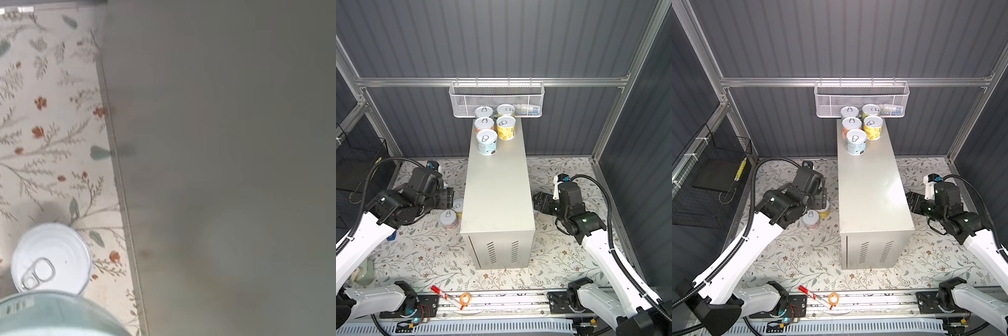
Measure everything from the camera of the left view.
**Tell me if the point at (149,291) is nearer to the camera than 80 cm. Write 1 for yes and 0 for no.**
1

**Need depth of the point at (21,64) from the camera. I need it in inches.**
18.4 in

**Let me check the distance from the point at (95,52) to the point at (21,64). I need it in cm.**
9.9 cm

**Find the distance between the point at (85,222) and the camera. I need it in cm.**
40.1 cm

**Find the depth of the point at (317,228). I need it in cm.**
15.2 cm

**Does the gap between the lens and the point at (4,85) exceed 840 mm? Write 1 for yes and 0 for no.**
0

